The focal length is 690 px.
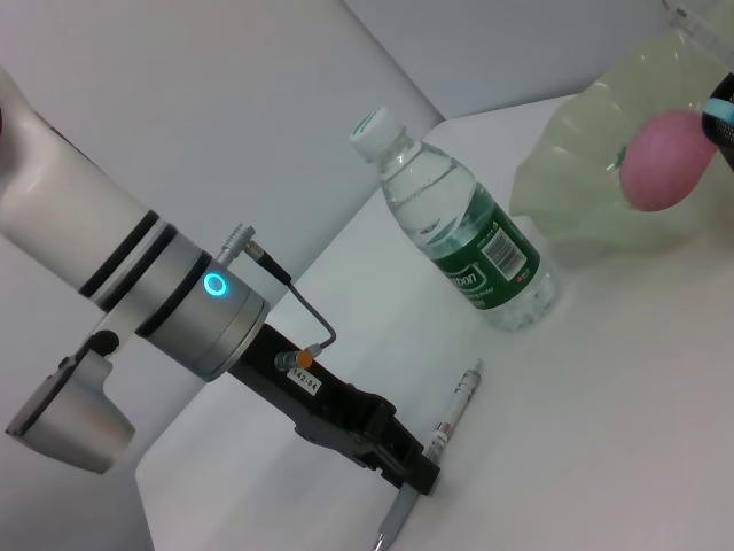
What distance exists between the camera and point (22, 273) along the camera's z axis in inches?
30.60

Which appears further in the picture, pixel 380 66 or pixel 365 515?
pixel 380 66

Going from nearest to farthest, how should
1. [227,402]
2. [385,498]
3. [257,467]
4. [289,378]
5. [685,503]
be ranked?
[685,503] → [289,378] → [385,498] → [257,467] → [227,402]

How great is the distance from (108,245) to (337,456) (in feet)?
0.891

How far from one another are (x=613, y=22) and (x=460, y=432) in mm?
382

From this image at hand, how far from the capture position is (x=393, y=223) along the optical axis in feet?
2.632

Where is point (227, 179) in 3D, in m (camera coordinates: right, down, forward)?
(-0.181, -0.120, 0.859)

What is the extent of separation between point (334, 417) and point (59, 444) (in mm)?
140

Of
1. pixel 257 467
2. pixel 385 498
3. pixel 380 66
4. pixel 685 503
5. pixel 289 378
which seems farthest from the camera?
pixel 380 66

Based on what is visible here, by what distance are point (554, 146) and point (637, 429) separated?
0.254m

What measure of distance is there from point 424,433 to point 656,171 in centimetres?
22.6

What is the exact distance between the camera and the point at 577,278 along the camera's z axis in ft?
1.581

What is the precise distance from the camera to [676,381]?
0.360 metres

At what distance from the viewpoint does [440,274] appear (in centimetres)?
62.8

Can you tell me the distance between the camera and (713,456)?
31.6cm

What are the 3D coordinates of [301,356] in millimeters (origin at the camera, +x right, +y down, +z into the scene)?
(-40, 43, 374)

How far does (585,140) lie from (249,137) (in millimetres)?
458

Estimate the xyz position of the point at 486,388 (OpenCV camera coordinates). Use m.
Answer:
(0.075, 0.075, 0.465)

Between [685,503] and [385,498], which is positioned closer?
[685,503]

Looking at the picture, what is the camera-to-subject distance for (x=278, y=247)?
90.1 cm

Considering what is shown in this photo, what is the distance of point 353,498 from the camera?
1.588ft

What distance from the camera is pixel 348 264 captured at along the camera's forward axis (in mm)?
814

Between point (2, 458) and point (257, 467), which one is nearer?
point (257, 467)
